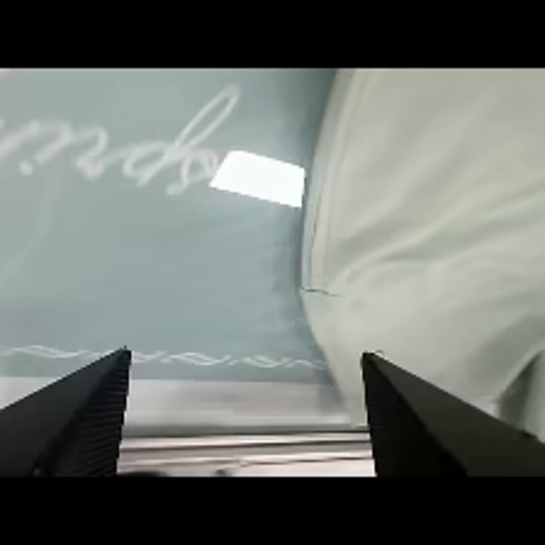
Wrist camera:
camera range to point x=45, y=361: 265 mm
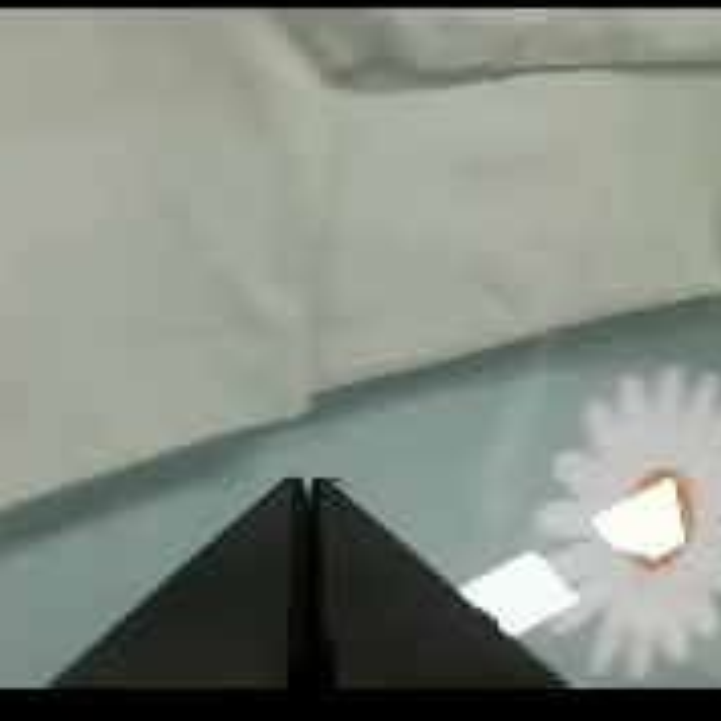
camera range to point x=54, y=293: 257 mm
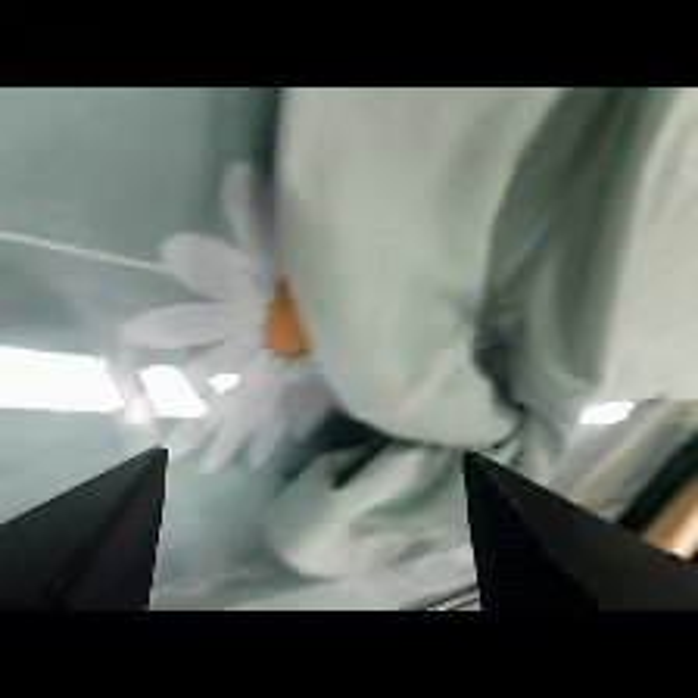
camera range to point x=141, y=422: 201 mm
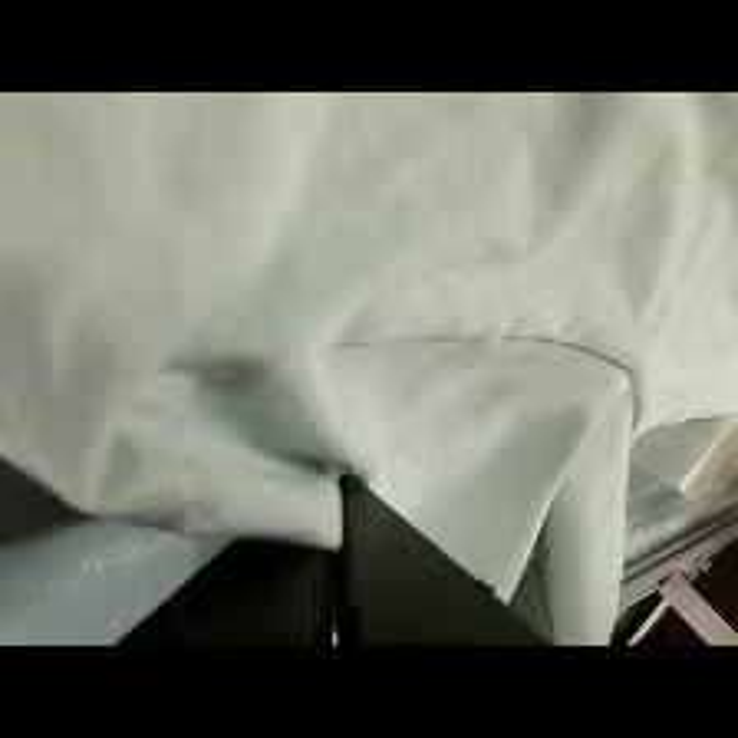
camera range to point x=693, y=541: 533 mm
